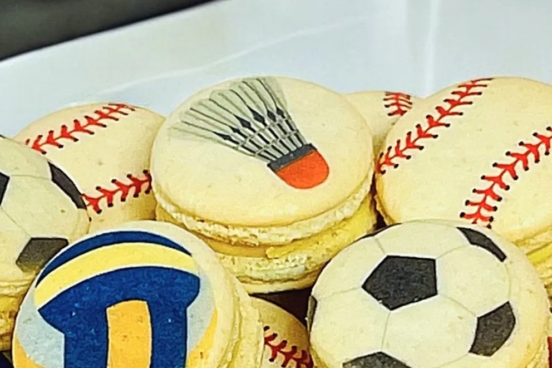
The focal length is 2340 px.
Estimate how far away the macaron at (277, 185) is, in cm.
47.9
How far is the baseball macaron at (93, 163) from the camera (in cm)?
51.4
